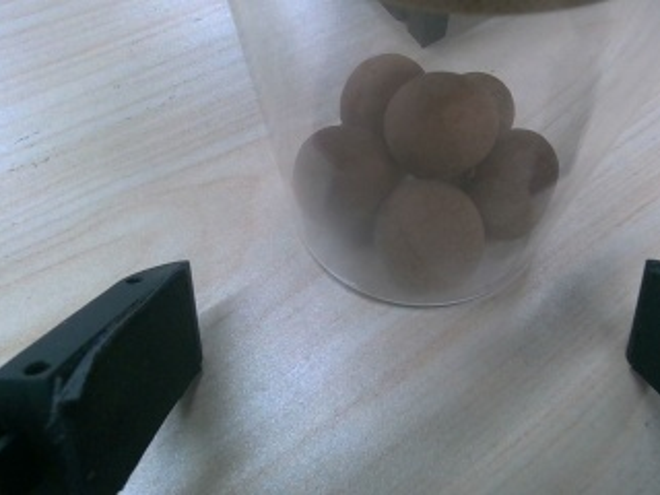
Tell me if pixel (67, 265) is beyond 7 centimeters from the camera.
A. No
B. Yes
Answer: B
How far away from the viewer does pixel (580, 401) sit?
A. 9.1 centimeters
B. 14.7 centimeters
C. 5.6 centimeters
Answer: A
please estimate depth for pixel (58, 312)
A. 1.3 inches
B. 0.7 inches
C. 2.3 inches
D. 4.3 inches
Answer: D
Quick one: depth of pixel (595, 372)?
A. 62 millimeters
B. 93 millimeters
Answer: B
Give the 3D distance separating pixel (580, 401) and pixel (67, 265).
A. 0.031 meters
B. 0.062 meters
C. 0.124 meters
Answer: C
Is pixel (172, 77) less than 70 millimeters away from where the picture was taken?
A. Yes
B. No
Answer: B
